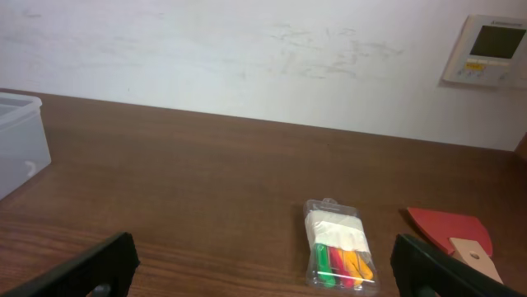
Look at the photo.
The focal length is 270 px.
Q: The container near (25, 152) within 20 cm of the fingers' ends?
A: nope
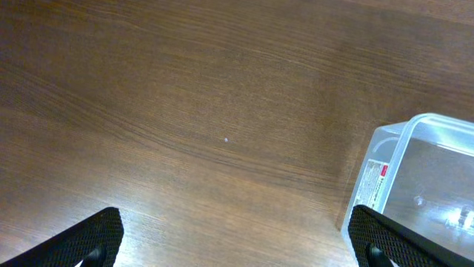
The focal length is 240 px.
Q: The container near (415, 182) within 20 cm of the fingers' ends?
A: nope
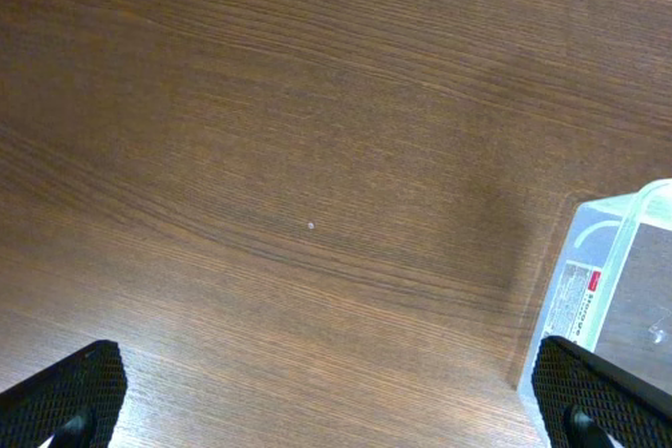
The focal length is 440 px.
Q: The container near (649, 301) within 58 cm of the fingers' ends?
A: yep
